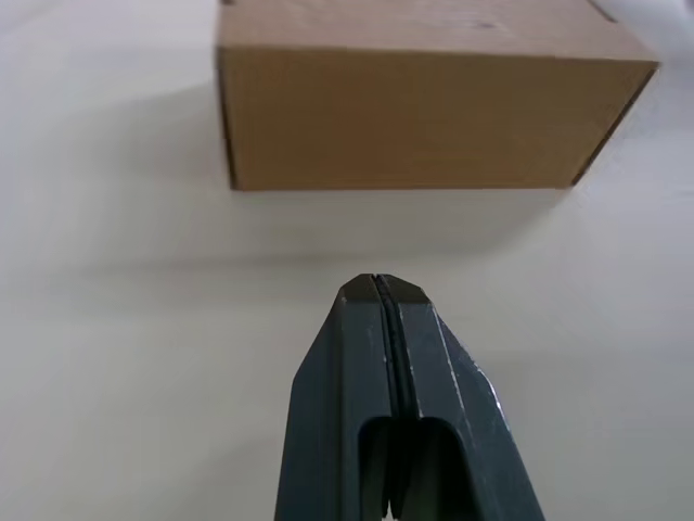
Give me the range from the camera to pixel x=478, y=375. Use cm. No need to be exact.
6cm
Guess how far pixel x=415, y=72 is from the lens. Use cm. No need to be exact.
14cm
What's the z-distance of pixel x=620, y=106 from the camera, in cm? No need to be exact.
16cm
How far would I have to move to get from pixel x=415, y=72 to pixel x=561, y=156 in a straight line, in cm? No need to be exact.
8cm
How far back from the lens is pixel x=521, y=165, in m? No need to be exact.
0.18m
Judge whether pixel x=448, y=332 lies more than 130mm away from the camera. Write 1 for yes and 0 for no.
0
